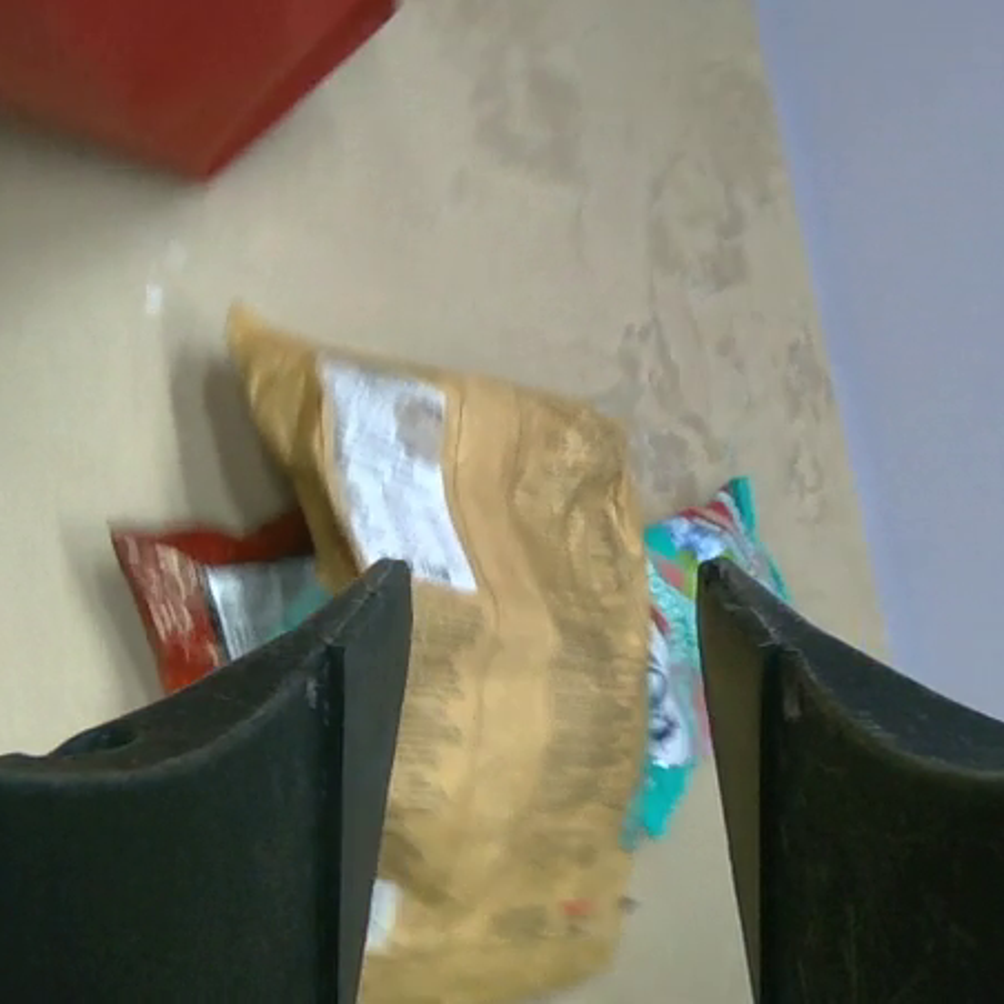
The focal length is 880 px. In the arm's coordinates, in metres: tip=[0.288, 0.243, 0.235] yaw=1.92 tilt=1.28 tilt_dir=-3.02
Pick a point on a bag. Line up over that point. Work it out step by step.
Bag: pixel (489, 483)
Spot straight below the gripper: (184, 673)
Error right in the image: about 0.106 m
Error up in the image: about 0.085 m
Image right, in the arm's axes = (cos(yaw), sin(yaw)) = (cos(1.92), sin(1.92)) = (-0.342, 0.940)
Image up, in the arm's axes = (-sin(yaw), cos(yaw)) = (-0.940, -0.342)
Move = error right * image right + error up * image up = 0.106 * (-0.342, 0.940) + 0.085 * (-0.940, -0.342) = (-0.116, 0.071) m
New position = tip + move = (0.288, 0.243) + (-0.116, 0.071) = (0.172, 0.314) m
Length of the move = sqrt((-0.116)^2 + 0.071^2) = 0.136 m
Lined up before moving (within 0.02 m)? 0.136 >= 0.02, so no
